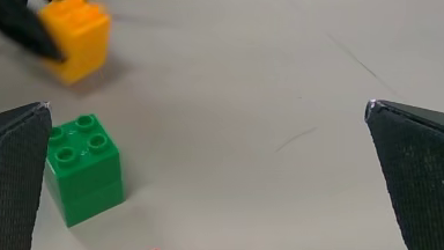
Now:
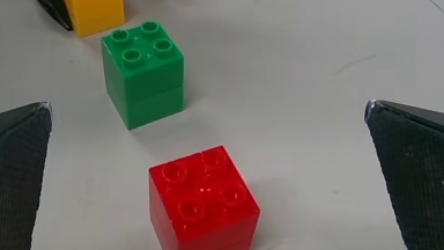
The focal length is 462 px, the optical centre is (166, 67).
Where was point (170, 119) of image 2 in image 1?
[112, 212]
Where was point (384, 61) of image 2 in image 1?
[324, 134]
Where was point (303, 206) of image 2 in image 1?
out of view
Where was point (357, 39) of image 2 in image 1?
[297, 112]
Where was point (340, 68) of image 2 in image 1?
[281, 144]
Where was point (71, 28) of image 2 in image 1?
hidden
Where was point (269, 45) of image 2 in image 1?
[212, 124]
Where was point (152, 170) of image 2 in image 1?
out of view
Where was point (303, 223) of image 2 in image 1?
out of view
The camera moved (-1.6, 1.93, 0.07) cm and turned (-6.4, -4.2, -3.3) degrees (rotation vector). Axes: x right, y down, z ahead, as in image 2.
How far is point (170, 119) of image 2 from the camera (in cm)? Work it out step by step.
Same point in image 1: (112, 212)
Lens distortion: small
Without the rotation = (112, 212) rotated by (6.4, 4.2, 3.3) degrees = (141, 154)
Parallax in y = 154 - 119 = 35 px
Pixels from centre = 154 - 67 = 87 px
Depth = (focal length · move down - pixels from centre · move ahead) / parallax = (462 · 1.93 - 87 · 0.07) / 35 = (891.66 - 6.09) / 35 = 885.57 / 35 = 25.3 cm
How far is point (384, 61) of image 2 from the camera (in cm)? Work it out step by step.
Same point in image 1: (324, 134)
Lens distortion: small
Without the rotation = (324, 134) rotated by (6.4, 4.2, 3.3) degrees = (358, 93)
Parallax in y = 93 - 61 = 32 px
Pixels from centre = 93 - 67 = 26 px
Depth = (focal length · move down - pixels from centre · move ahead) / parallax = (462 · 1.93 - 26 · 0.07) / 32 = (891.66 - 1.82) / 32 = 889.84 / 32 = 27.8 cm
